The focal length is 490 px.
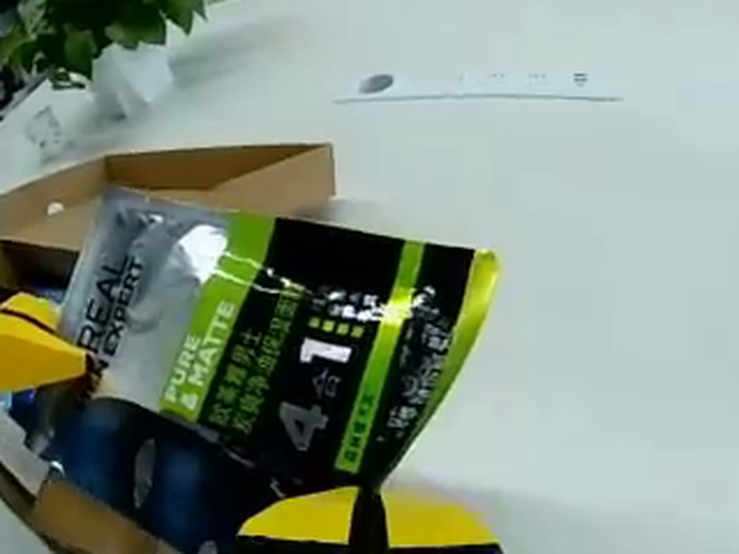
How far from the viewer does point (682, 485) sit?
6.95 inches

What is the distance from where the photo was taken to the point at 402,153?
1.310ft

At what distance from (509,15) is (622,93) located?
0.246 meters

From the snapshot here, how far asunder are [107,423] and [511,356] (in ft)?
0.646

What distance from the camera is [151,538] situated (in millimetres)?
224

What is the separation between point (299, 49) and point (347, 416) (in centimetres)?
64.3

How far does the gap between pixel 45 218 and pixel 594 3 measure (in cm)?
69.5

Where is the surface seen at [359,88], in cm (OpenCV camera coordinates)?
(-1.1, -20.5, 50.4)

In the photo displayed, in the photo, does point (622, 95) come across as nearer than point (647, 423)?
No

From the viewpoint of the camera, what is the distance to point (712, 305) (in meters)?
0.227

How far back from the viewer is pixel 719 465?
17.4 cm

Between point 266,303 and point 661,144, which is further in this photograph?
point 661,144

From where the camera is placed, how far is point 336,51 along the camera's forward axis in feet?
1.967

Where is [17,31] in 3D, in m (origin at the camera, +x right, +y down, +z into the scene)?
(-0.551, -0.380, 0.542)

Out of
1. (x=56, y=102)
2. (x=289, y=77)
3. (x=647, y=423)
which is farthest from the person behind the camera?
(x=56, y=102)

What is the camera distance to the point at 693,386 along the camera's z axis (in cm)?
20.4

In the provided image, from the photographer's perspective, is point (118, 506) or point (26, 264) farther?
point (26, 264)

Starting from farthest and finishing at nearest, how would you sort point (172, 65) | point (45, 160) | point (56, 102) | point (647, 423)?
point (56, 102) > point (172, 65) > point (45, 160) > point (647, 423)

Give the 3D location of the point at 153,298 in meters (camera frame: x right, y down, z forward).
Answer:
(-0.080, 0.009, 0.168)

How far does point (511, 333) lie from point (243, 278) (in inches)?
6.32

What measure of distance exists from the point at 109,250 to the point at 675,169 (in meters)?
0.355

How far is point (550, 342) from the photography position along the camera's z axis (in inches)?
9.80

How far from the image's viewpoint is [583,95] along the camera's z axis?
385 millimetres
